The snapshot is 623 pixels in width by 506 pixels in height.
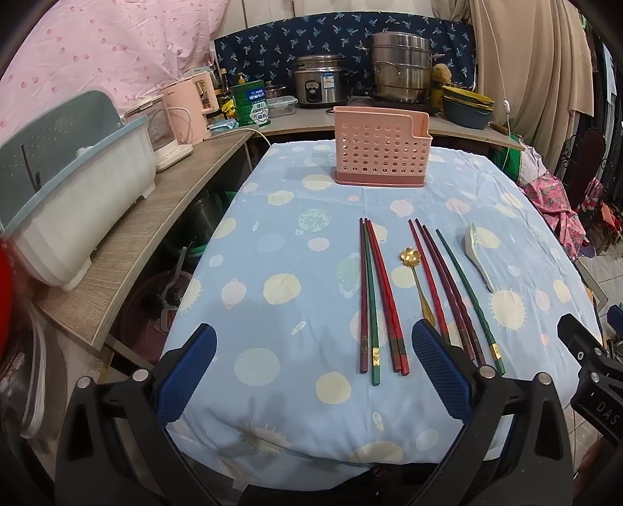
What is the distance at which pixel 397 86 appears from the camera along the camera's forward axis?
0.749 metres

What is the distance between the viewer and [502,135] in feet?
2.273

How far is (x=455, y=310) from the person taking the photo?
0.240 meters

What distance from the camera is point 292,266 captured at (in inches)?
12.41

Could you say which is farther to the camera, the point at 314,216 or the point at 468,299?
the point at 314,216

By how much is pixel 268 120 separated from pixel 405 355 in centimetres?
88.2

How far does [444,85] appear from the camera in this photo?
79.2cm

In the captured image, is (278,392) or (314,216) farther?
(314,216)

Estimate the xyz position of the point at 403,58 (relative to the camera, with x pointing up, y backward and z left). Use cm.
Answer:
(75.6, -64.9, -35.8)

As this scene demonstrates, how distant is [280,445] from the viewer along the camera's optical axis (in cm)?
16.2

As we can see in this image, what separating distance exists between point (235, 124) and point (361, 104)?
596mm

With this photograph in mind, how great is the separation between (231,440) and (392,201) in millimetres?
417

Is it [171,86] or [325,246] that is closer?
[325,246]

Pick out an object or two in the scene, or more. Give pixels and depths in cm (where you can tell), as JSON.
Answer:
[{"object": "pink kettle", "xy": [191, 113], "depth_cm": 61.3}, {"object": "gold flower-shaped spoon", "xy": [417, 278], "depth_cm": 28.4}, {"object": "wooden counter", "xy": [129, 241], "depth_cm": 32.4}, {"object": "rice cooker", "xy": [317, 84], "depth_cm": 84.0}, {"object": "white dish tub", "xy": [78, 202]}, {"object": "pink perforated utensil holder", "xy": [382, 150], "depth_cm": 39.2}]

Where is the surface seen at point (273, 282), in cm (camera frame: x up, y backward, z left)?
(-3.8, -30.0, 4.8)

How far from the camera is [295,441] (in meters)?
0.165

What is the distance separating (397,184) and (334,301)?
11.41 inches

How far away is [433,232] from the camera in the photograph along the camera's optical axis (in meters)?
0.338
